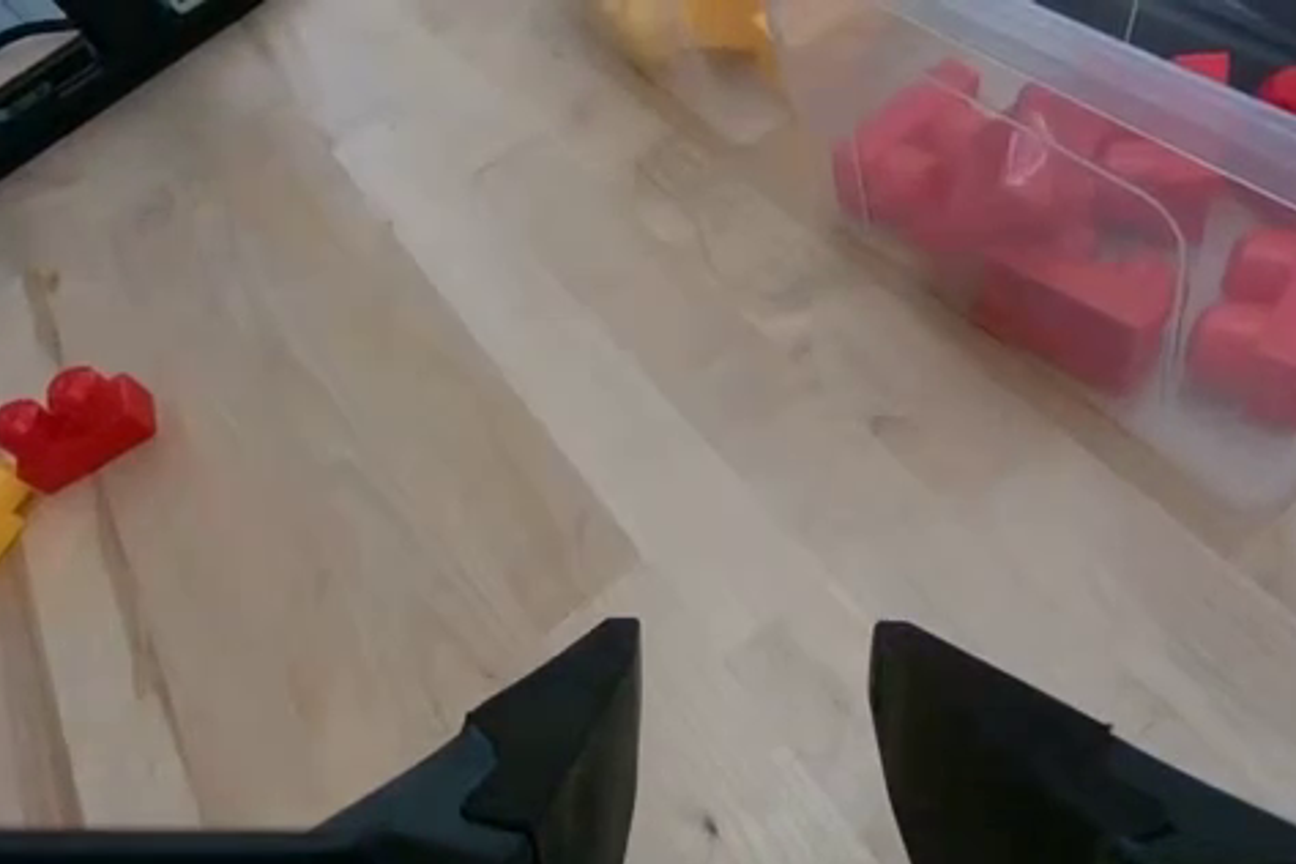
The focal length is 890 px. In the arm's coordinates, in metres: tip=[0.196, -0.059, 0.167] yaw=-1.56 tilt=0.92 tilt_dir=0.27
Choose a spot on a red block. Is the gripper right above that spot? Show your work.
Red block: at (66, 436)
Going straight down, the gripper lands at: (911, 850)
Offset right in the picture ≈ -0.372 m
Offset up in the picture ≈ 0.196 m
Picture right, in the arm's axes = (cos(yaw), sin(yaw)) = (cos(-1.56), sin(-1.56)) = (0.011, -1.000)
Picture up, in the arm's axes = (-sin(yaw), cos(yaw)) = (1.000, 0.011)
Move = offset right × picture right + offset up × picture up = -0.372 × (0.011, -1.000) + 0.196 × (1.000, 0.011) = (0.192, 0.374) m
Goal = tip + move = (0.196, -0.059) + (0.192, 0.374) = (0.388, 0.315) m
Distance to move = √(0.192² + 0.374²) = 0.420 m
Lined up (within 0.02 m)? 0.420 ≥ 0.02, so no
